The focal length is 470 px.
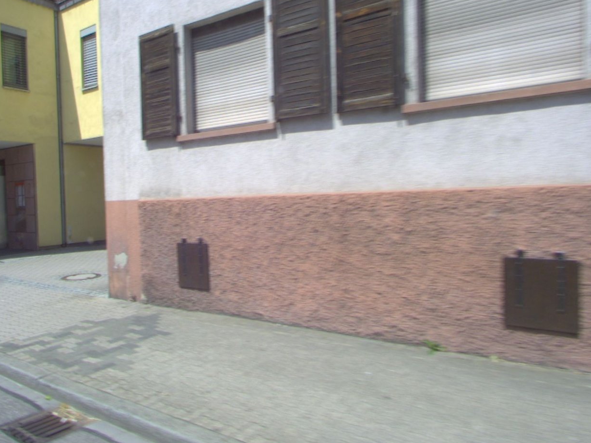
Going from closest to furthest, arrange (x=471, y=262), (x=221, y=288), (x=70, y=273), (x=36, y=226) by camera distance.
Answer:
(x=471, y=262), (x=221, y=288), (x=70, y=273), (x=36, y=226)

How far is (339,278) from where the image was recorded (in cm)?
496

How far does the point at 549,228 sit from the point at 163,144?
4.46 m

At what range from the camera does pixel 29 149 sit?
12943 millimetres

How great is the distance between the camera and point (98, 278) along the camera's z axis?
28.3 ft

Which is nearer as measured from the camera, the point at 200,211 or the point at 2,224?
the point at 200,211

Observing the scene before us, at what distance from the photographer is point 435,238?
447 centimetres

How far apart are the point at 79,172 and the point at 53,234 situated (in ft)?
6.71

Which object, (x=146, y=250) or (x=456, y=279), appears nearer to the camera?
(x=456, y=279)

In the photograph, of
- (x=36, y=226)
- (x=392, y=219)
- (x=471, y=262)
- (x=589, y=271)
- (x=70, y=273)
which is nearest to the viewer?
(x=589, y=271)

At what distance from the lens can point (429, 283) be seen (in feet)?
14.8

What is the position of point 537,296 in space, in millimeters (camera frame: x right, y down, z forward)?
(1917, 578, 4074)

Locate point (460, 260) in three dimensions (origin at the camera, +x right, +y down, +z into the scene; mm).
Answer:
(1434, 329, 4392)

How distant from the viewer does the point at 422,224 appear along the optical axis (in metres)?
4.53

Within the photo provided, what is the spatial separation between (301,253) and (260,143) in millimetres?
1319

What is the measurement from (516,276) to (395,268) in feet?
3.28

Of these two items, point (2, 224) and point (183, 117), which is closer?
point (183, 117)

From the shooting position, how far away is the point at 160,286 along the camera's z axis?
625cm

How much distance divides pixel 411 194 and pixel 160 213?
10.9 ft

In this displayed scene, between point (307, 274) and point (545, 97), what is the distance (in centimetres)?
264

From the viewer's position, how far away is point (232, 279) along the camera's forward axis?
18.4 ft

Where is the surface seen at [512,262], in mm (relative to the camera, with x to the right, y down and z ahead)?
(1780, 326, 4182)

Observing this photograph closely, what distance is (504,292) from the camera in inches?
166
